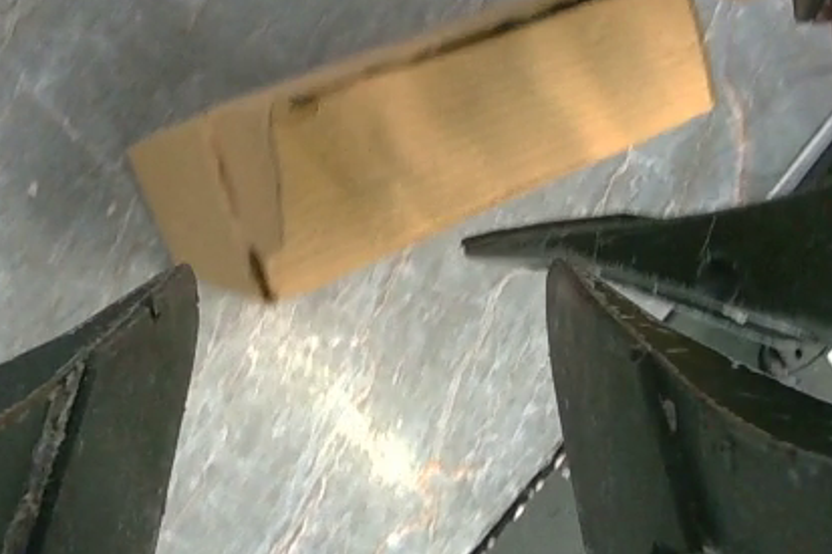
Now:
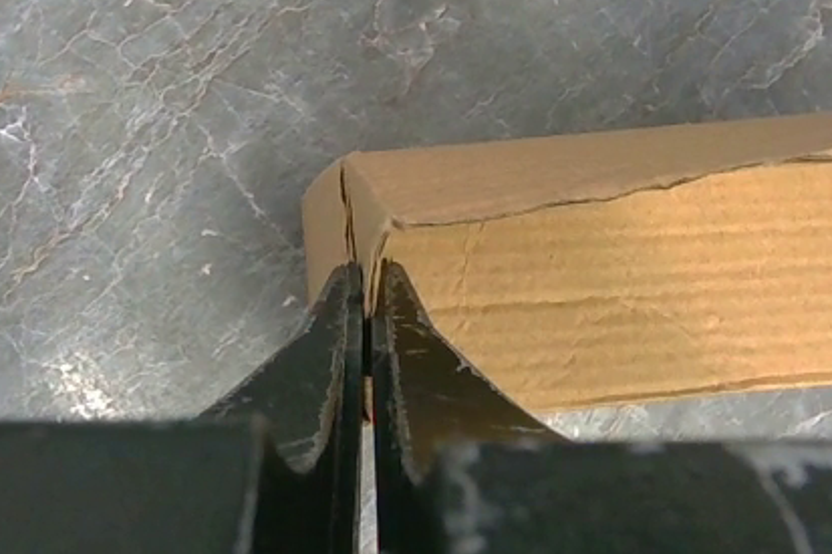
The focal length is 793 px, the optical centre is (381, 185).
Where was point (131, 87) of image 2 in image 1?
out of view
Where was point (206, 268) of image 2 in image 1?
[32, 189]
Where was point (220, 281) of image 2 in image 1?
[47, 198]
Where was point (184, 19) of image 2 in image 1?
out of view
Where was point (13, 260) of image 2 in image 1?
out of view
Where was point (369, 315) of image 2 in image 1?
on the gripper
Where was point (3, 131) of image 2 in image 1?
out of view
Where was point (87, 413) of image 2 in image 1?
out of view
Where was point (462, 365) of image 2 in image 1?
on the gripper
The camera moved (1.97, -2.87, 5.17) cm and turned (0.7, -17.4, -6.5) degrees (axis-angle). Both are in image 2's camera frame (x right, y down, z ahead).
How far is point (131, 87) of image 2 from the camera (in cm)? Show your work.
In image 1: out of view, so can't triangulate
Depth by eye ≈ 23.4 cm
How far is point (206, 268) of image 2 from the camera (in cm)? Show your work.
In image 1: (32, 189)
Lens distortion: small
With the camera's turn undone = (32, 189) rotated by (-0.7, 17.4, 6.5) degrees = (293, 175)
Disparity in y = 175 - 268 = -93 px
Pixels from centre = 175 - 185 = -10 px
Depth = (focal length · move down - pixels from centre · move ahead) / disparity = (793 · (-2.87) - (-10) · 5.17) / (-93) = (-2275.91 - (-51.7)) / (-93) = -2224.21 / (-93) = 23.9 cm
